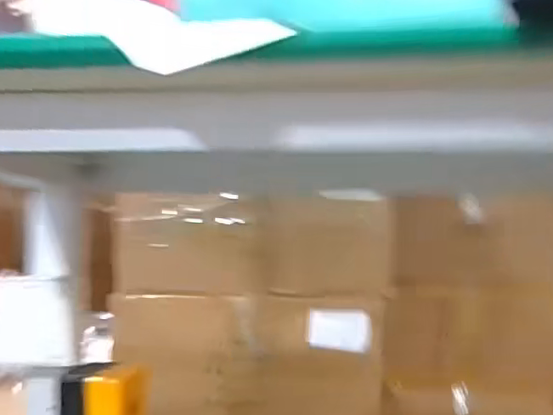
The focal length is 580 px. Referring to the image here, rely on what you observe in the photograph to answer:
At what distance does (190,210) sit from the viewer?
1.09 m

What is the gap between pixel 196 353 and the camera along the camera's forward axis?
1061 millimetres

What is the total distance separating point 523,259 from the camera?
1.60 metres

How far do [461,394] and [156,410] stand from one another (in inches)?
35.32

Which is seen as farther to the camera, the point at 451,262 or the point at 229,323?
the point at 451,262

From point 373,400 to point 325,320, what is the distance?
0.573ft

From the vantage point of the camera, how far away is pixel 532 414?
1593 mm

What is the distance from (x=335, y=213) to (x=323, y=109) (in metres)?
0.19

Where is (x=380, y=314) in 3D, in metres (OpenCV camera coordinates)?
(0.195, 0.199, 1.073)

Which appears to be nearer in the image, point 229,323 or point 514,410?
point 229,323

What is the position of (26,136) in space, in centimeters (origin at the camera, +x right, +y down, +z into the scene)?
(-21.0, -5.9, 50.7)

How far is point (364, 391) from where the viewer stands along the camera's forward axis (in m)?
1.06

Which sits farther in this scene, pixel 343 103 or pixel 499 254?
pixel 499 254

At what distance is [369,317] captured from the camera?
1.07 metres

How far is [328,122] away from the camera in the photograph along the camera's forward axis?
105.4 centimetres

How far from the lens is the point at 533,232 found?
158.1 centimetres

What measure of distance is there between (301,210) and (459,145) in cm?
70.8

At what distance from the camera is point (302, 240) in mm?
1065

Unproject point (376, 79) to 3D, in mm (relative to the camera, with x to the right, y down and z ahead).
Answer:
(178, -226, 1045)

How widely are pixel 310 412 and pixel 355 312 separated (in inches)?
8.03

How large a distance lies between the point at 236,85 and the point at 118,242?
36.9 centimetres
